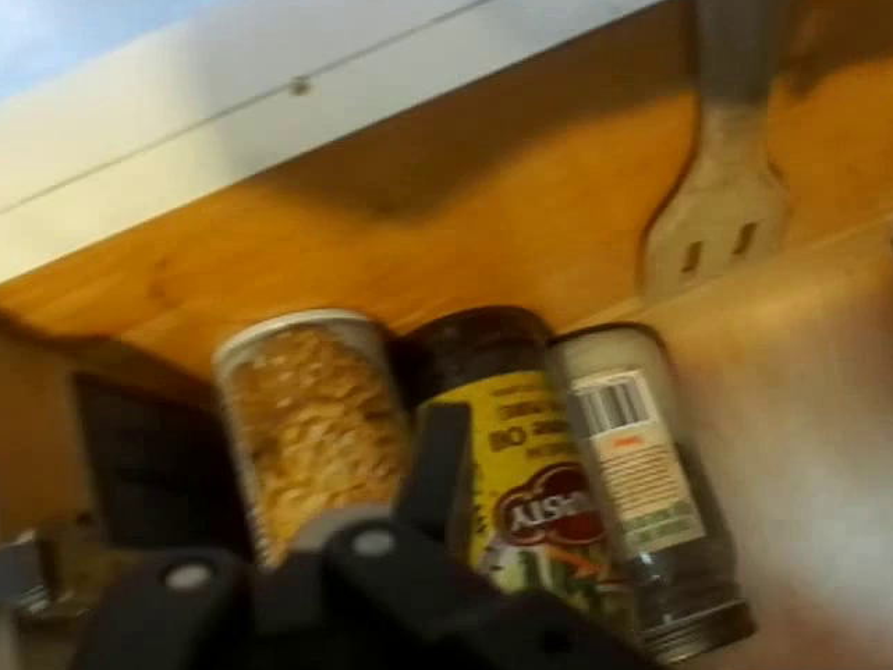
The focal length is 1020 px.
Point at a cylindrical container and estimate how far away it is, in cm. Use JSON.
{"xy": [634, 432], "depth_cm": 41.1}
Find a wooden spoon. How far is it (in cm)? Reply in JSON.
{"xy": [720, 220], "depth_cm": 35.3}
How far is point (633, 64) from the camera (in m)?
0.255
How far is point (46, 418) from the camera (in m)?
0.276
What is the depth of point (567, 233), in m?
0.339
